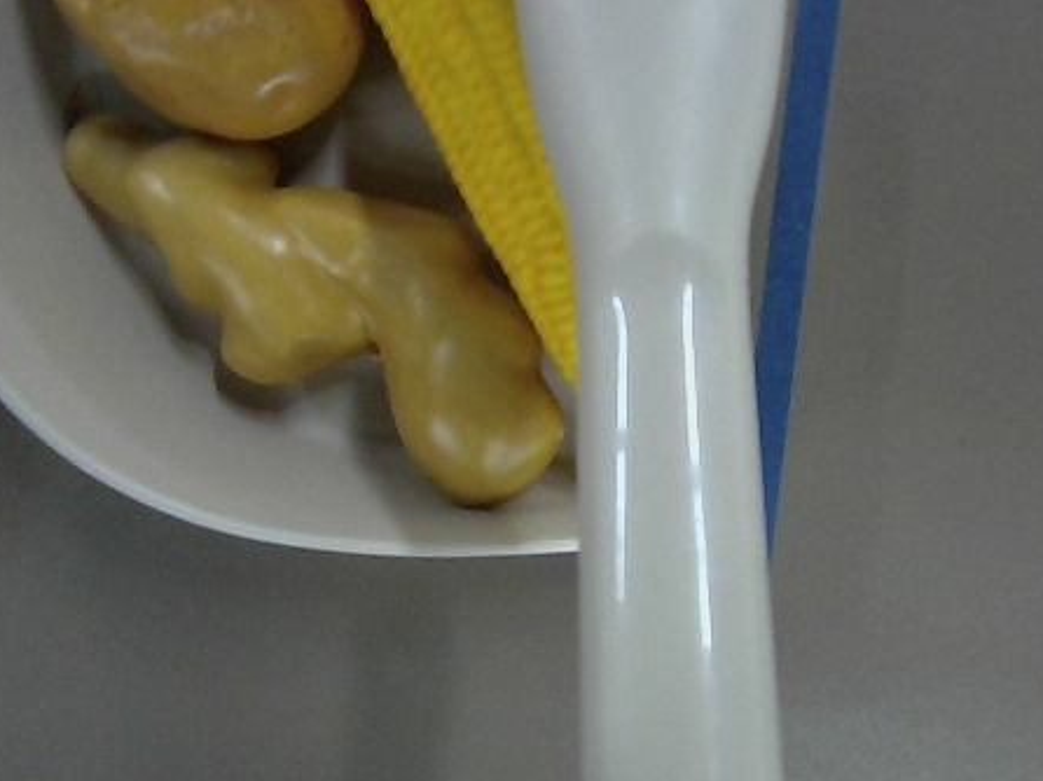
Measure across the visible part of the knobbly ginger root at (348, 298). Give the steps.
Physical span ≈ 13.2 cm
Opposite edges: (69, 137), (561, 421)
Span in pixels = sqrt((561 - 69)^2 + (421 - 137)^2) = 568 px
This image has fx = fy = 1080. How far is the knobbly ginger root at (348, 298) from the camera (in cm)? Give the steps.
Depth = focal length * physical span / span in pixels = 1080 * 13.2 / 568 = 25.1 cm
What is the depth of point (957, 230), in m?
0.267
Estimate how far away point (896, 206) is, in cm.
26.6
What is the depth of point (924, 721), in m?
0.291
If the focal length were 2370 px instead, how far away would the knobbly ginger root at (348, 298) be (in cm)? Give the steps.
Depth = focal length * physical span / span in pixels = 2370 * 13.2 / 568 = 55.1 cm
